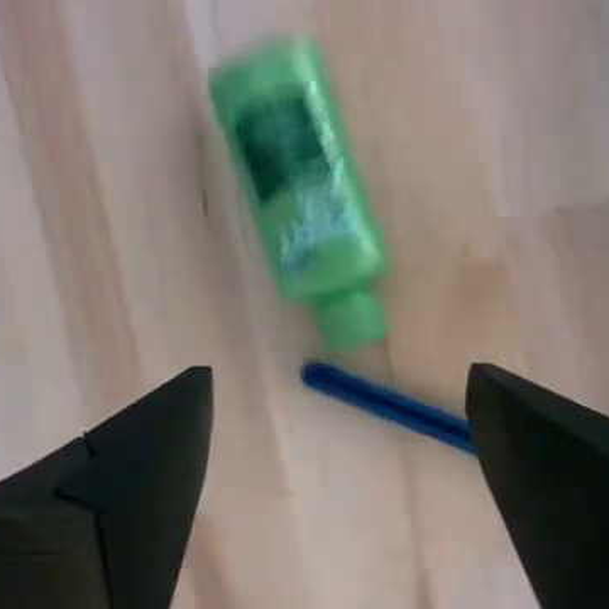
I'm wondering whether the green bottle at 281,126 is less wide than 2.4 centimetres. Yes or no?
no
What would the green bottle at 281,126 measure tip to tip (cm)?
Approximately 9.8 centimetres.
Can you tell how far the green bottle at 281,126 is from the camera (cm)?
That's 17.0 centimetres.
